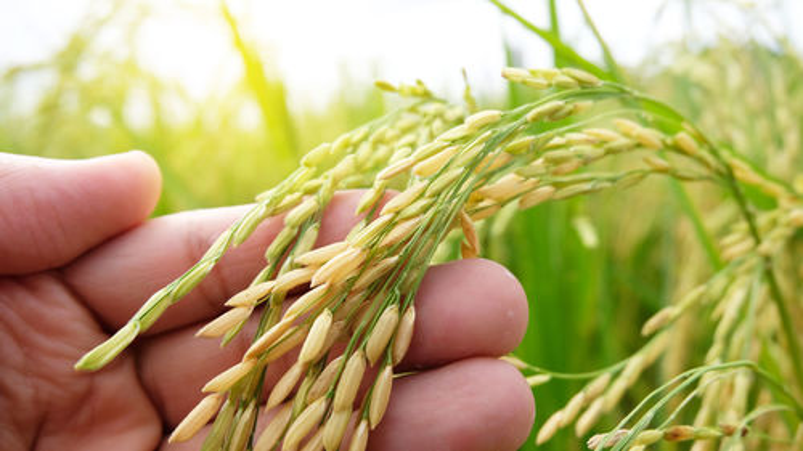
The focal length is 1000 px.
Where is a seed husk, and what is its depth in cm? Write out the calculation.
Position in the image: (379, 397)
Edges: (371, 429), (389, 366)
Apparent span = sqrt((389 - 371)**2 + (429 - 366)**2) = 66 px
Actual span ~ 1.0 cm
Depth = focal length * actual span / apparent span = 1000 * 1.0 / 66 = 15.2 cm
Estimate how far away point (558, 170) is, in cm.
17.5
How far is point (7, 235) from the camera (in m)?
0.19
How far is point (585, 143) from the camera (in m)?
0.17
